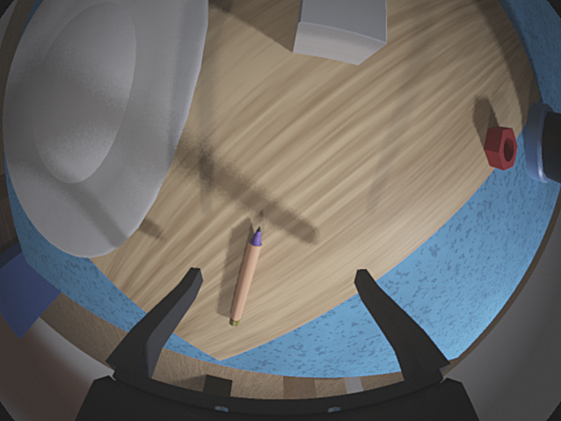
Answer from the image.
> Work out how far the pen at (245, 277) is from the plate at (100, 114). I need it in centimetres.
Roughly 15.1 cm in a straight line.
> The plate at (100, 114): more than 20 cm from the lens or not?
no
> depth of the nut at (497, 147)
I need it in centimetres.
9.3 cm from the camera.
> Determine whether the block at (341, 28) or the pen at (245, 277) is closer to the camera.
The nearer one is the block.
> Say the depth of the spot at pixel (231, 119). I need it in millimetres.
Close to 106 mm.
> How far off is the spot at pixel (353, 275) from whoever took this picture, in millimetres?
About 144 mm.
